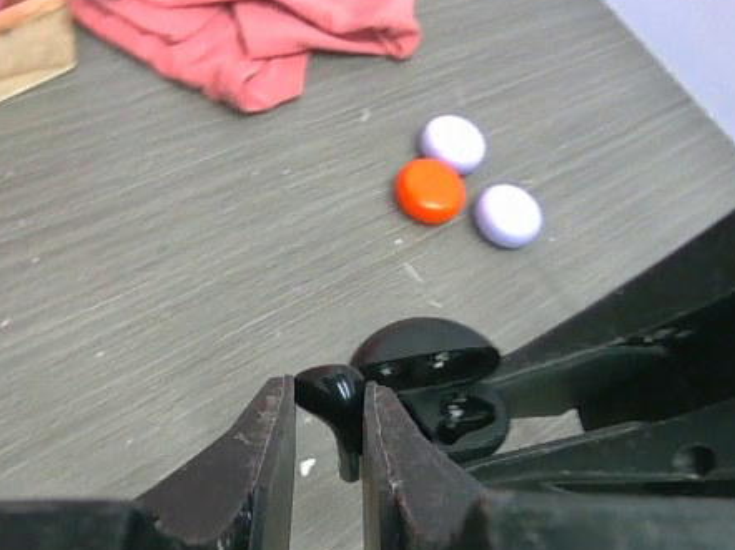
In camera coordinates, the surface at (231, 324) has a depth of 0.384 metres.
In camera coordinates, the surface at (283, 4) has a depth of 0.499 metres.
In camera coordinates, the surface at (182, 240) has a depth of 0.402 metres.
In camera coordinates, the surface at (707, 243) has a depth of 0.189 metres.
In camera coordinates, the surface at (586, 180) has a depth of 0.540 metres.
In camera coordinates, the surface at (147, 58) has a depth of 0.454 metres.
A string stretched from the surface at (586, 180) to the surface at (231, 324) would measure 0.318 metres.
